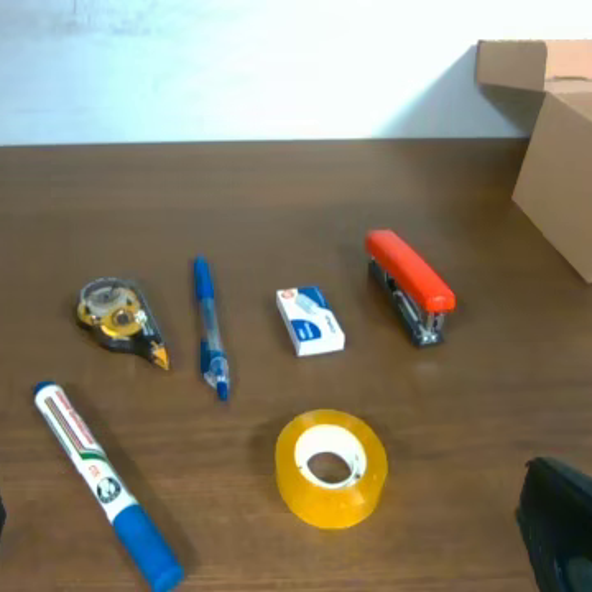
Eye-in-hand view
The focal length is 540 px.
Query: Give the along-axis distance from the fingertip plane to the blue-capped whiteboard marker @ <147, 548>. Reply in plain English.
Result: In the pointing direction, the distance still to close between the jaws and the blue-capped whiteboard marker @ <147, 548> is 8.7 cm.
Query: Please tell me if, in the camera image, the end effector must shift up or down to be aimed at the blue-capped whiteboard marker @ <147, 548>. Reply in plain English.
Result: In the camera picture, the jaws need to travel toward the blue-capped whiteboard marker @ <147, 548> by going down.
Query: Looking at the image, does the blue-capped whiteboard marker @ <147, 548> sit to the right of the end effector?
Result: no
